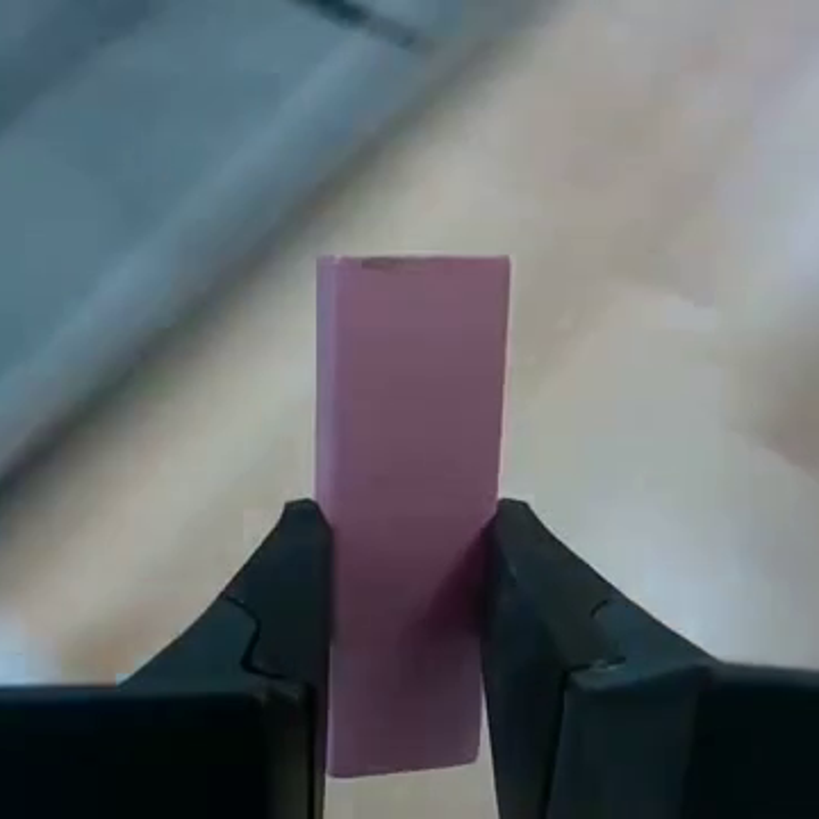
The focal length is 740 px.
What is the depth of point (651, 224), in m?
0.37
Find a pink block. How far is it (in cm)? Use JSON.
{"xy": [415, 310], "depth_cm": 9.1}
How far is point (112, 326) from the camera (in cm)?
37.2
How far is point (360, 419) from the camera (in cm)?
9.2
